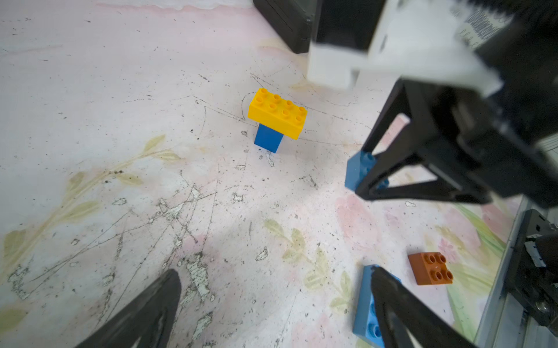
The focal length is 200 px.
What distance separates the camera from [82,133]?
0.681ft

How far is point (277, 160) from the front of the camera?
260 millimetres

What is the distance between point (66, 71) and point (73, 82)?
0.070ft

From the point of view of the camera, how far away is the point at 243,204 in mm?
219

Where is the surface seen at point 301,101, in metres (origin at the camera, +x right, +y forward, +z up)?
(0.045, 0.332, 0.108)

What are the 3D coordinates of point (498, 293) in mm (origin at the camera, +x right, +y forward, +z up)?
(295, 258, -155)

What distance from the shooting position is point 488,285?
0.853 feet

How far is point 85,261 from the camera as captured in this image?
160 mm

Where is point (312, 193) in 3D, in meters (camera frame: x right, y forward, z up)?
(0.048, 0.251, -0.030)

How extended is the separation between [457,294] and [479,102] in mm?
264

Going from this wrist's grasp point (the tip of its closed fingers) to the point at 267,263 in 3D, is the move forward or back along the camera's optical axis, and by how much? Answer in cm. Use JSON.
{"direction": "forward", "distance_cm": 10.2}

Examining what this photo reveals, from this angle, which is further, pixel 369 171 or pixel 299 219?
pixel 299 219

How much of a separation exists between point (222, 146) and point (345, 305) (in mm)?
215

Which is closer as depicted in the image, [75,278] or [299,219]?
[75,278]

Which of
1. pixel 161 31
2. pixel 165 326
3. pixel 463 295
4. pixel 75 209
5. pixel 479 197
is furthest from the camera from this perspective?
pixel 161 31

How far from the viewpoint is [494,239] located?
30.3 centimetres

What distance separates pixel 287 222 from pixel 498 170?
0.17 meters

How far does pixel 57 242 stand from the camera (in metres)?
0.16

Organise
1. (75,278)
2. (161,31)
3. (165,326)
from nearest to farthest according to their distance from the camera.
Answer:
(165,326), (75,278), (161,31)

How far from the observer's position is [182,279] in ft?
0.56

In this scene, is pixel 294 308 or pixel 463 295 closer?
pixel 294 308

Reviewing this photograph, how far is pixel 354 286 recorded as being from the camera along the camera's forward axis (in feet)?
0.69

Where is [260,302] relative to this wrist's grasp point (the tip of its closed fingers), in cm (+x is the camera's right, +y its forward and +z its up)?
(-1.4, 8.4, -6.4)

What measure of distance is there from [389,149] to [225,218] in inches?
6.35

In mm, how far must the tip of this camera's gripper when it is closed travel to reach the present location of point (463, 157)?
112

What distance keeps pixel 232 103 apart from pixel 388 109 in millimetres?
207

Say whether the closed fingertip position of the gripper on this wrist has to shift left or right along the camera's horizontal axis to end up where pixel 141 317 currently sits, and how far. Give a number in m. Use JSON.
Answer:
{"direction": "left", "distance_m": 0.048}
